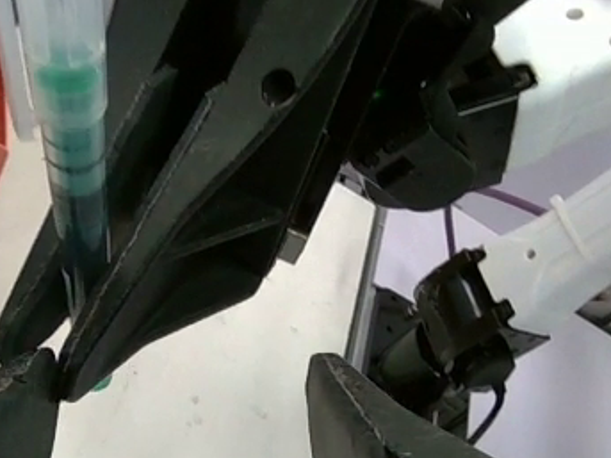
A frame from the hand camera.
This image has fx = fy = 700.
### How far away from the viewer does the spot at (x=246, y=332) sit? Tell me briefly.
Maybe 55.9 centimeters.

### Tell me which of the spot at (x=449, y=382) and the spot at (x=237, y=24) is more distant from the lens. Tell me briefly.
The spot at (x=449, y=382) sits farther back.

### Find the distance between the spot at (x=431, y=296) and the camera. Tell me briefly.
The camera is 53.1 centimeters from the spot at (x=431, y=296).

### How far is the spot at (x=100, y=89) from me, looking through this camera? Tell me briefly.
Estimated at 9.8 centimeters.

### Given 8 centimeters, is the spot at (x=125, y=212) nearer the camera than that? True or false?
False.

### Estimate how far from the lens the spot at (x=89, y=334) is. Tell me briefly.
Roughly 13.3 centimeters.

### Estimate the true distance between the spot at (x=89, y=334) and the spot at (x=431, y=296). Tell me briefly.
That's roughly 42.1 centimeters.

